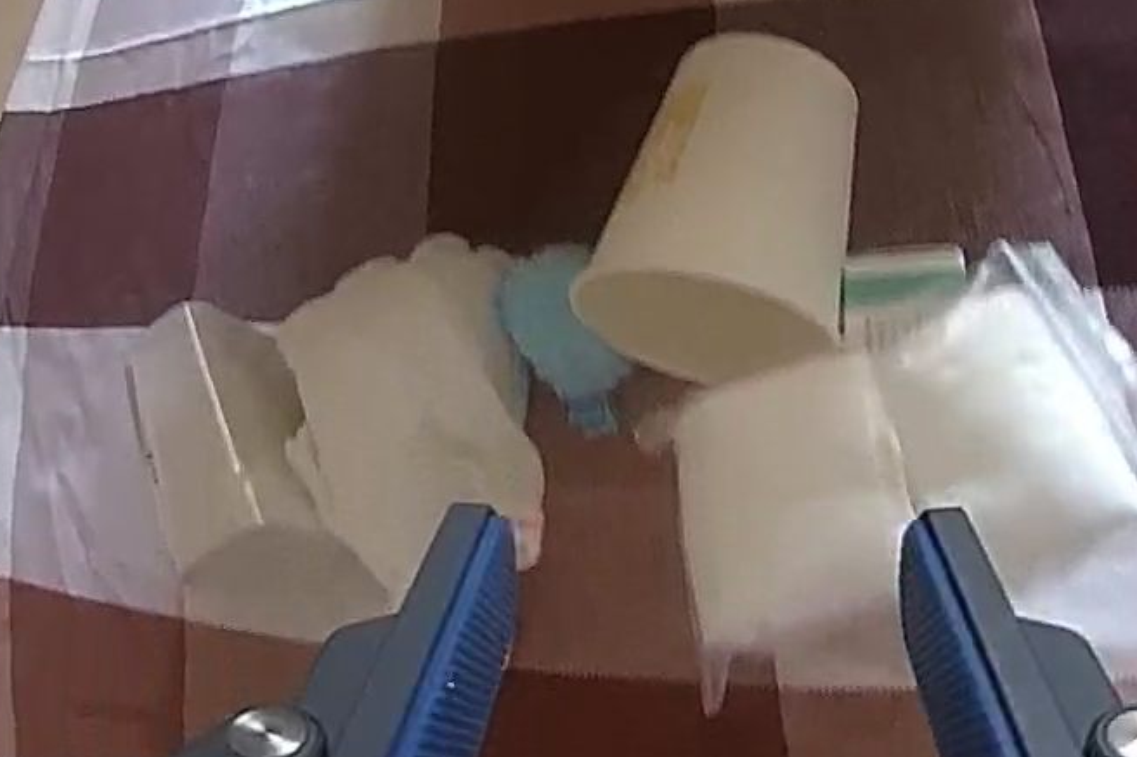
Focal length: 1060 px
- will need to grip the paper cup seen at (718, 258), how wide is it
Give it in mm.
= 54
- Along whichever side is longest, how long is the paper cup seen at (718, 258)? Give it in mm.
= 89
